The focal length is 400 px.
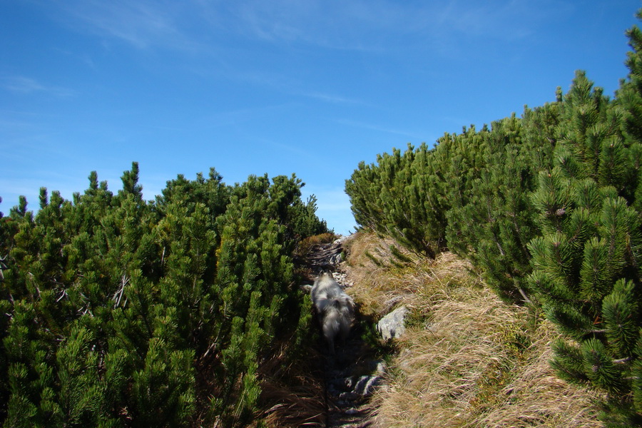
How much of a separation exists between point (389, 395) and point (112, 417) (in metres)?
2.83

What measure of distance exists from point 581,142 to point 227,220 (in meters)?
3.57

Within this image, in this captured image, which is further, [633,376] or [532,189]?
[532,189]

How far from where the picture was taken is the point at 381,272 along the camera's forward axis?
7207 mm

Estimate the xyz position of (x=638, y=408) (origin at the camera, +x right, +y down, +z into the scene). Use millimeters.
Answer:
(1606, 982, 2010)

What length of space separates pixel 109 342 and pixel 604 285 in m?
2.87

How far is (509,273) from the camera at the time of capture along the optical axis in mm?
3674

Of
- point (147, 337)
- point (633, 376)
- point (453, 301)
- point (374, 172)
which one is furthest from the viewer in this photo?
point (374, 172)

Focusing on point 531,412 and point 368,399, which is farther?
point 368,399

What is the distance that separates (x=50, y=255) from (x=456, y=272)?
4.70 m

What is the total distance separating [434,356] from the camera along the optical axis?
4.09m

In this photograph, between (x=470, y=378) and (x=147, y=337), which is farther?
(x=470, y=378)

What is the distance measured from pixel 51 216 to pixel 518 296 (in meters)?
5.37

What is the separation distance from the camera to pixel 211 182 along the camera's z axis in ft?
28.5

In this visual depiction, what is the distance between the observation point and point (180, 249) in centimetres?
331

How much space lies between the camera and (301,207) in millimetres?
11562

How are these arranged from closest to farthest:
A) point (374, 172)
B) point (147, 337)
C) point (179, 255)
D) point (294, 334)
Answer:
1. point (147, 337)
2. point (179, 255)
3. point (294, 334)
4. point (374, 172)

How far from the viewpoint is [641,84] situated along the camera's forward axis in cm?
271

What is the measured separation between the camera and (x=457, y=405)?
3361 millimetres

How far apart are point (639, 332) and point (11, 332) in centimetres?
341

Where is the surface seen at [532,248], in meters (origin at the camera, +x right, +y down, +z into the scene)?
(1.30, 0.21, 2.44)

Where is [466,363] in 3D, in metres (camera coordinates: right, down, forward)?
(1.37, 1.41, 3.76)

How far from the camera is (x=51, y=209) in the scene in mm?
4895
